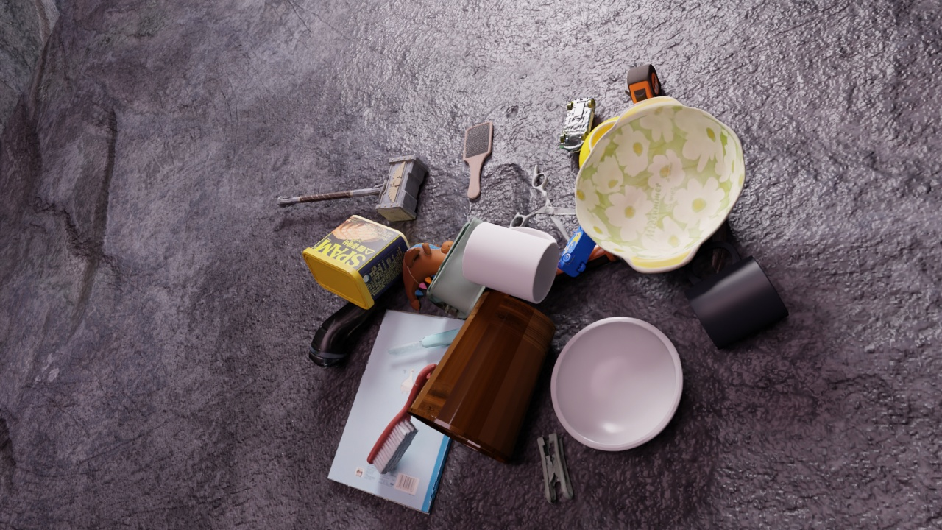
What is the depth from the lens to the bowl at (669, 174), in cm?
76.8
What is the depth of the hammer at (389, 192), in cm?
114.8
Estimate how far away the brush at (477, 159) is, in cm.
103.5
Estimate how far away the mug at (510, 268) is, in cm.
80.4
